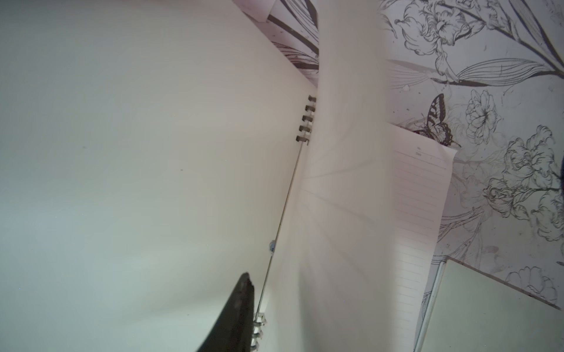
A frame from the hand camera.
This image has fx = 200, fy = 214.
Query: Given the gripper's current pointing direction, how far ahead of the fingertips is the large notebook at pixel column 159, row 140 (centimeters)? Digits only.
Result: 10.3
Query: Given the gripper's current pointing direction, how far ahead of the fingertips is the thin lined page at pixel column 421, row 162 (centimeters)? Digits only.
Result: 14.8
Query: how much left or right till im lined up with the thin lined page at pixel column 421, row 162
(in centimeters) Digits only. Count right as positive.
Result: 16.5
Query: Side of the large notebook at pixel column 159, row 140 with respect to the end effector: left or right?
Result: left
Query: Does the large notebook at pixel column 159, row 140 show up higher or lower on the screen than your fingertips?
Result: higher
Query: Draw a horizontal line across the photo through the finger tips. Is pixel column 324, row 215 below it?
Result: no
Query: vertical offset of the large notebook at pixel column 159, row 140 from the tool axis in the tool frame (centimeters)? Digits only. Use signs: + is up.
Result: 3.4
